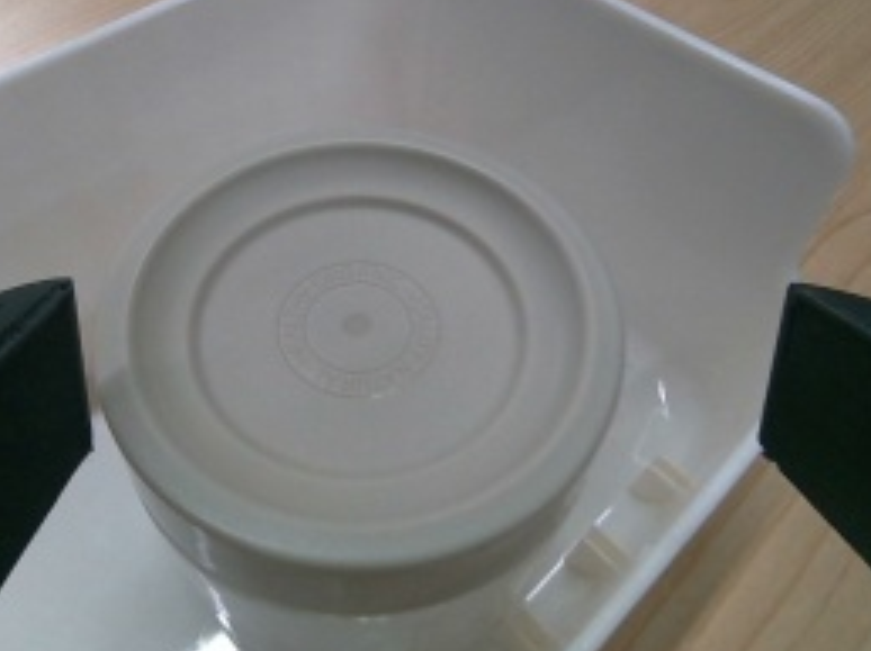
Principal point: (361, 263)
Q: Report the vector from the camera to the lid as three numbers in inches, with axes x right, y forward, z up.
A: [0.0, 4.5, -0.4]
